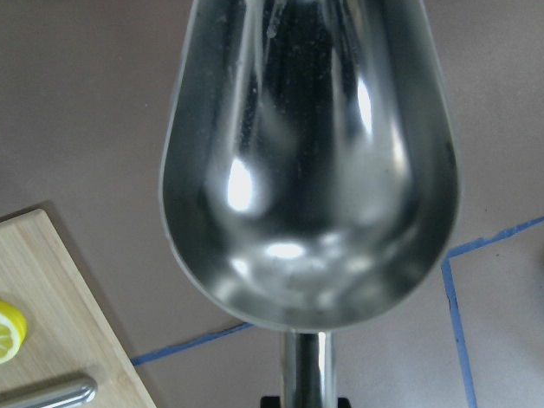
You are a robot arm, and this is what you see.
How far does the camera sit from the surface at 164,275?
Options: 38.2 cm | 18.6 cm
38.2 cm
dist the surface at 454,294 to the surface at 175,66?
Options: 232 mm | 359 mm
359 mm
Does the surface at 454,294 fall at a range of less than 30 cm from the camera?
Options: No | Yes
No
